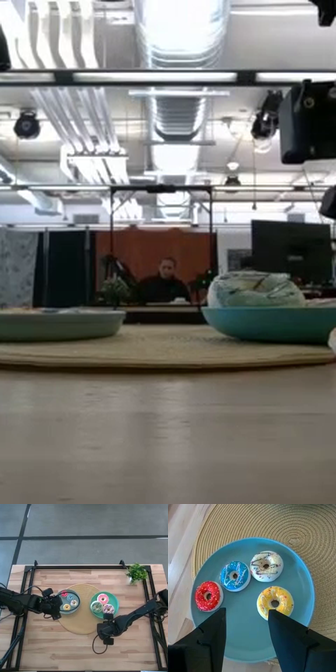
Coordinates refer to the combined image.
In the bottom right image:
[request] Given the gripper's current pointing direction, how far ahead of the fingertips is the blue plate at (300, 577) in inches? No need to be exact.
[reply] 5 inches
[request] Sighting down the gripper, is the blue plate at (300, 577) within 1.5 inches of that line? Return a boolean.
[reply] false
